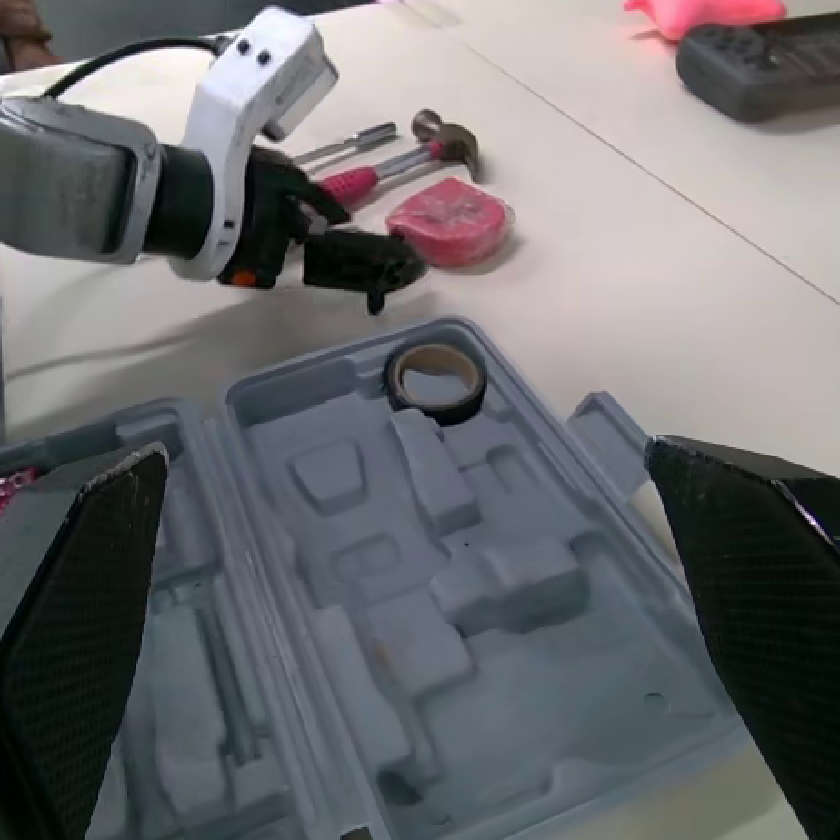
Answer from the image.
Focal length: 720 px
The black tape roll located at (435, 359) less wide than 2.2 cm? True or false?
False.
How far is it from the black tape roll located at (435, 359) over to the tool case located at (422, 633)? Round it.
About 13 cm.
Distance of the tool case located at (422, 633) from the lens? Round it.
About 23 cm.
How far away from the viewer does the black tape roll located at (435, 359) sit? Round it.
About 32 cm.
